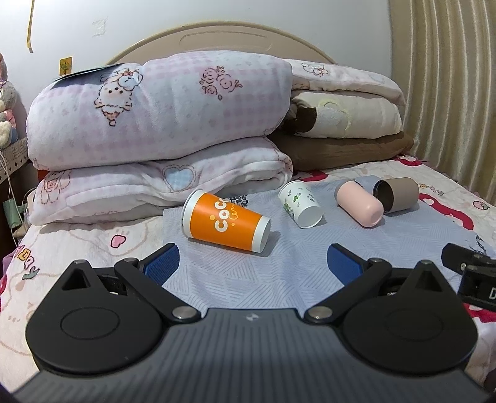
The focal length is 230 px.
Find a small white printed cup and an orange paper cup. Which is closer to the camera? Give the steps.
Small white printed cup: at (297, 197), depth ≈ 43.1 cm
Orange paper cup: at (210, 219), depth ≈ 36.0 cm
Depths: 36.0 < 43.1
Closer: orange paper cup
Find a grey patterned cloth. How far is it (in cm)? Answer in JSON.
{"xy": [290, 274], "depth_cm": 32.1}
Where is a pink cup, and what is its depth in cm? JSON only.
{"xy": [357, 202], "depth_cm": 42.9}
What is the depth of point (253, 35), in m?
0.862
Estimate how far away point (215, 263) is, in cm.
35.2
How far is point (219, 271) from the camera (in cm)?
33.5
